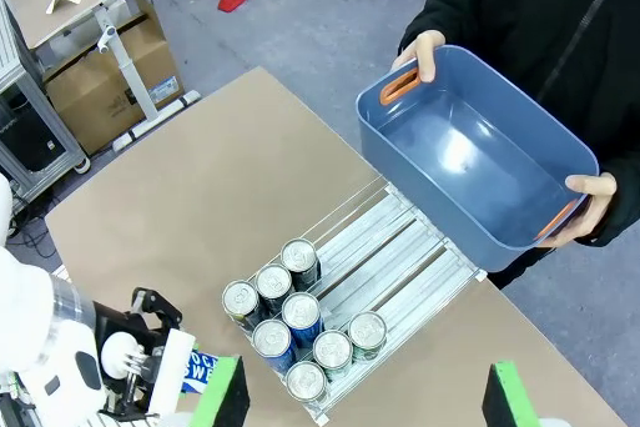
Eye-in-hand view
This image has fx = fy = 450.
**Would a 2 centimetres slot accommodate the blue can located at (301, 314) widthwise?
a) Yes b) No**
b)

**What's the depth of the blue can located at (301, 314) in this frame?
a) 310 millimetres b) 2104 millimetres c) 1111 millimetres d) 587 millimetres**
d)

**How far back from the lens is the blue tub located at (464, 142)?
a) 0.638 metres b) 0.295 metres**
a)

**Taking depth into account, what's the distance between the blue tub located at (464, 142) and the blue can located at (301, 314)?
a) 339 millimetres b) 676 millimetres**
a)

